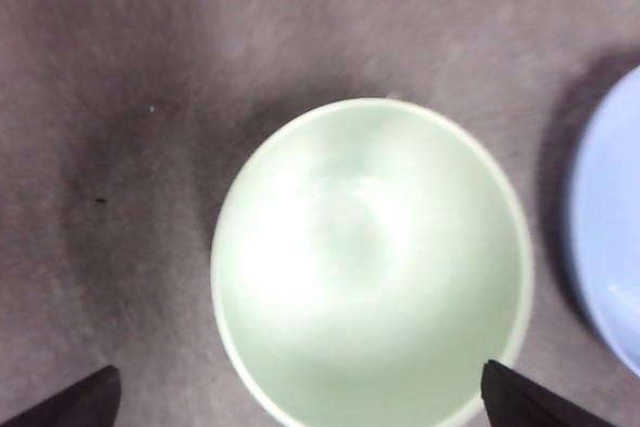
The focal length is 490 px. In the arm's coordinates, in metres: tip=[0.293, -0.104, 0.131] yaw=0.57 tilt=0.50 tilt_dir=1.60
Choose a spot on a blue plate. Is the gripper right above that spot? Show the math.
Blue plate: pixel (604, 180)
Spot straight below the gripper: (256, 346)
Offset right in the image ≈ 0.209 m
Offset up in the image ≈ 0.085 m
Image right, in the arm's axes = (cos(yaw), sin(yaw)) = (cos(0.57), sin(0.57)) = (0.842, 0.540)
Image up, in the arm's axes = (-sin(yaw), cos(yaw)) = (-0.540, 0.842)
Move = offset right * image right + offset up * image up = 0.209 * (0.842, 0.540) + 0.085 * (-0.540, 0.842) = (0.130, 0.184) m
New position = tip + move = (0.293, -0.104) + (0.130, 0.184) = (0.423, 0.080) m
Distance to move = sqrt(0.130^2 + 0.184^2) = 0.225 m
Lined up (within 0.02 m)? 0.225 >= 0.02, so no
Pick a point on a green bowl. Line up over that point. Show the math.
Green bowl: pixel (373, 252)
Spot straight below the gripper: (256, 346)
Offset right in the image ≈ 0.067 m
Offset up in the image ≈ 0.041 m
Image right, in the arm's axes = (cos(yaw), sin(yaw)) = (cos(0.57), sin(0.57)) = (0.842, 0.540)
Image up, in the arm's axes = (-sin(yaw), cos(yaw)) = (-0.540, 0.842)
Move = offset right * image right + offset up * image up = 0.067 * (0.842, 0.540) + 0.041 * (-0.540, 0.842) = (0.034, 0.071) m
New position = tip + move = (0.293, -0.104) + (0.034, 0.071) = (0.327, -0.033) m
Distance to move = sqrt(0.034^2 + 0.071^2) = 0.079 m
Lined up already (within 0.02 m)? 0.079 >= 0.02, so no
